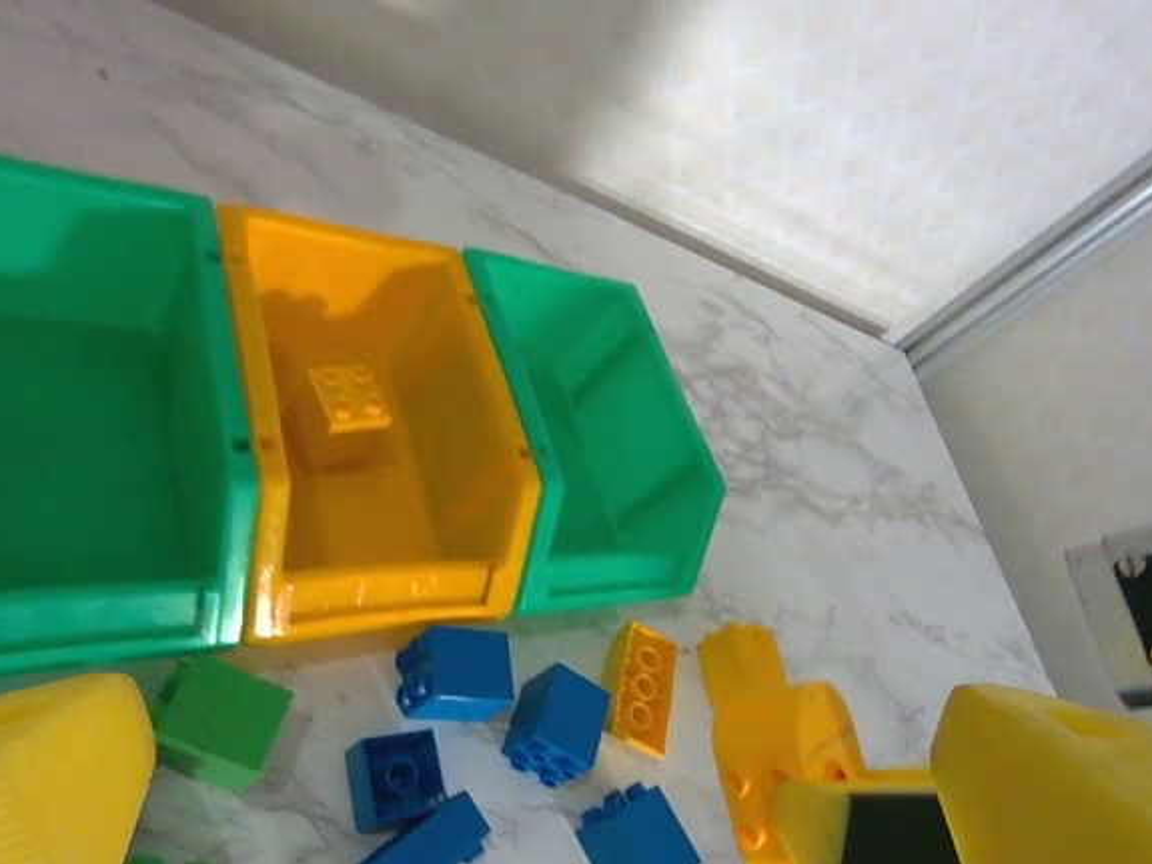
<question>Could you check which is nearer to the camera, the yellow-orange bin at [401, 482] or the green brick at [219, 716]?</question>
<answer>The green brick.</answer>
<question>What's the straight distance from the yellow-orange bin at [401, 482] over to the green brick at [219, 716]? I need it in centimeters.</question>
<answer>15.8 cm.</answer>
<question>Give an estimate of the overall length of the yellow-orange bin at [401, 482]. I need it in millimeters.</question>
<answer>182 mm.</answer>
